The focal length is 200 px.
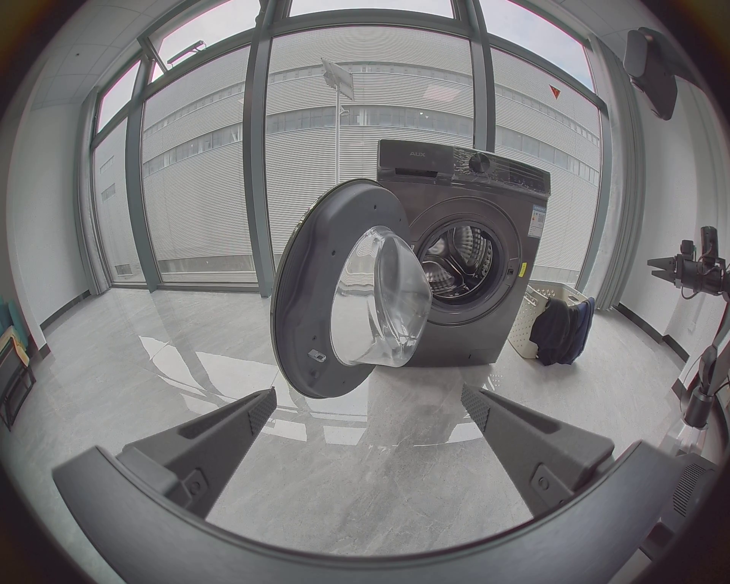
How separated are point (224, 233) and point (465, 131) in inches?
72.88

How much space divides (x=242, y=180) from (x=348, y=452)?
1622 mm

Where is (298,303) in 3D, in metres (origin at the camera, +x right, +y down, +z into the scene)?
(-0.083, 0.015, 0.244)

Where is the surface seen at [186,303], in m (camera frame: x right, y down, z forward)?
(-1.426, 0.095, 1.252)

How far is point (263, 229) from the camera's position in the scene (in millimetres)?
1240

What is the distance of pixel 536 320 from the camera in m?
0.689

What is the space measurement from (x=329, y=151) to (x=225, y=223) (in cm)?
93.0

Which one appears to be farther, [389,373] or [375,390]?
[389,373]

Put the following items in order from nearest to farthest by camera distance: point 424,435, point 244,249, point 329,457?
1. point 329,457
2. point 424,435
3. point 244,249

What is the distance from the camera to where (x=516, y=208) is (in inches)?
19.61

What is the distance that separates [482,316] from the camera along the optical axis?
0.675 m

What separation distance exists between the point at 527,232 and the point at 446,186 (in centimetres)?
33.0

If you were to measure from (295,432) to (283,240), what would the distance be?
120.9 cm

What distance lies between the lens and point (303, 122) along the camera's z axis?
38.90 inches

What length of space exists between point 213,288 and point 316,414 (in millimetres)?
1481

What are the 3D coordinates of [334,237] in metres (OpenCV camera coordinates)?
(-0.040, -0.071, 0.253)

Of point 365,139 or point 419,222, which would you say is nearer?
point 419,222

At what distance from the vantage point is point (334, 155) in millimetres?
1085

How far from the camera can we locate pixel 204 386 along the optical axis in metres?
0.644

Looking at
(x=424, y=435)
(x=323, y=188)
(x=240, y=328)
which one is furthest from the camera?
(x=323, y=188)

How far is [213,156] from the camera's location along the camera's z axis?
3.411 ft

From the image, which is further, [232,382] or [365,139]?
[365,139]

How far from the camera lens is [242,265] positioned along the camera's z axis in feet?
4.636
